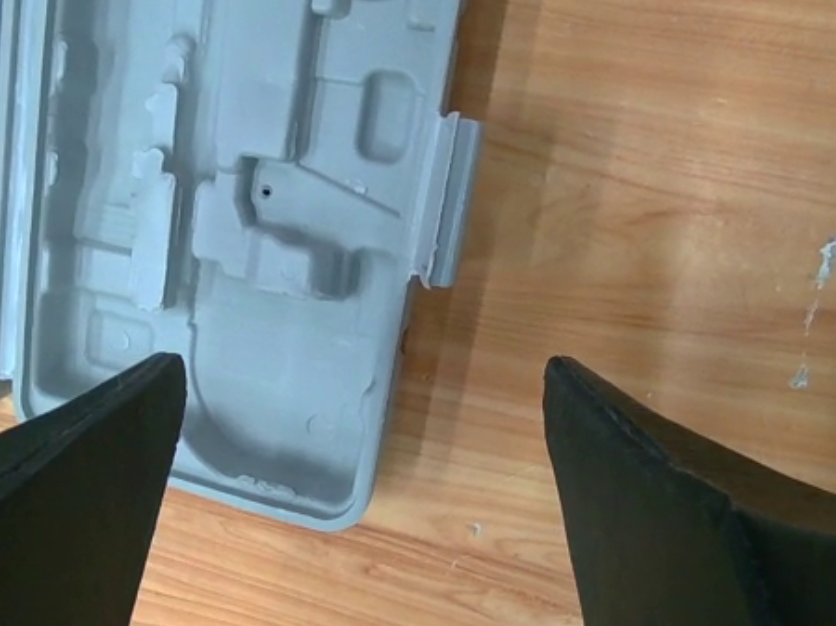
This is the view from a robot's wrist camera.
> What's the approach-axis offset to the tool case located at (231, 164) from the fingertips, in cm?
7.6
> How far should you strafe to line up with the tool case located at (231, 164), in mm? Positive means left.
39
